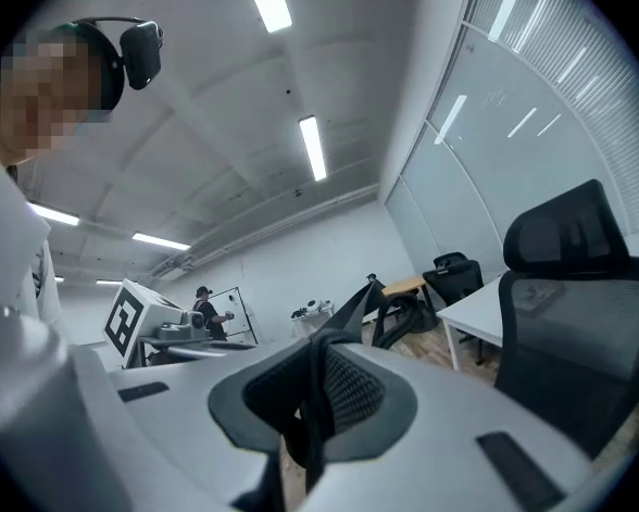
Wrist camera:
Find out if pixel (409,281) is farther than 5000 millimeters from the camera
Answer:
No
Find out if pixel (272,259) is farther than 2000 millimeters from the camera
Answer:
Yes
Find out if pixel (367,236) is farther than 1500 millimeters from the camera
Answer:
Yes
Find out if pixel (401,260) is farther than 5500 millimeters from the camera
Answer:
No
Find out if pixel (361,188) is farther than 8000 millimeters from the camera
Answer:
No
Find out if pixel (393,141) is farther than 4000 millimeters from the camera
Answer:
No
